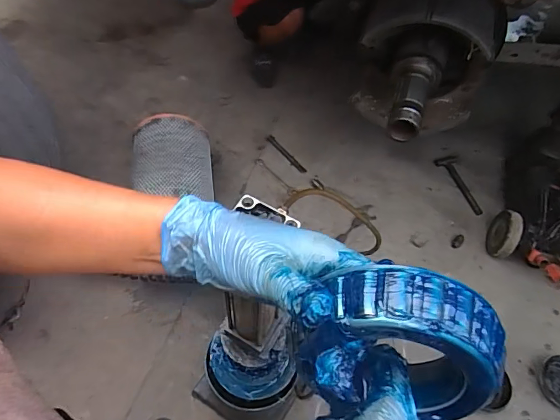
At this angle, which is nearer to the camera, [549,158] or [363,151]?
[549,158]

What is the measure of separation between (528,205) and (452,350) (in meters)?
1.564

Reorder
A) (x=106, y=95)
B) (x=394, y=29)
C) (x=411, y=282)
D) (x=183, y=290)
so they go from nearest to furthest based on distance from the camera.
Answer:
(x=411, y=282) < (x=394, y=29) < (x=183, y=290) < (x=106, y=95)

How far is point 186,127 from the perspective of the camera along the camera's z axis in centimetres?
150.0

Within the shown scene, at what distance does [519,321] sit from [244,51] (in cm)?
160.8

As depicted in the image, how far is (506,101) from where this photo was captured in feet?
5.563

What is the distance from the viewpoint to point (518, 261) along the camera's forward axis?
1593 millimetres

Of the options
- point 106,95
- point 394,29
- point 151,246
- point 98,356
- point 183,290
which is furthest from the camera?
point 106,95

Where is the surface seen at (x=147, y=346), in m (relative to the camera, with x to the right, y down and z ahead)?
(-0.422, 0.436, 1.352)

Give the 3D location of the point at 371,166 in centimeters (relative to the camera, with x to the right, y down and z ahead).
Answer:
(39.9, -19.1, 186.5)

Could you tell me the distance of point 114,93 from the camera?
1.877 meters

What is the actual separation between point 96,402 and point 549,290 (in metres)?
1.538

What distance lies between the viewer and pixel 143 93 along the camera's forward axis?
186.2 cm

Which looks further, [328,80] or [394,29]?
[328,80]

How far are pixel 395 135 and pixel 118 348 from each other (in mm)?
1060

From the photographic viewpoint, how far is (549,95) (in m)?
1.616

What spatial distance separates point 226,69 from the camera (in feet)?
6.421

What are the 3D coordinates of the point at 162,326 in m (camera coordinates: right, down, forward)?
(-0.383, 0.382, 1.393)

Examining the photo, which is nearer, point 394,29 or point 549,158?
point 394,29

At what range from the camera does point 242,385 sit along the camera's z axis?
2.896 ft

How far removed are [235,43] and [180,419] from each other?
1.603 metres

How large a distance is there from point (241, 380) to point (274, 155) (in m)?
1.101

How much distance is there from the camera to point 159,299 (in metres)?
1.440
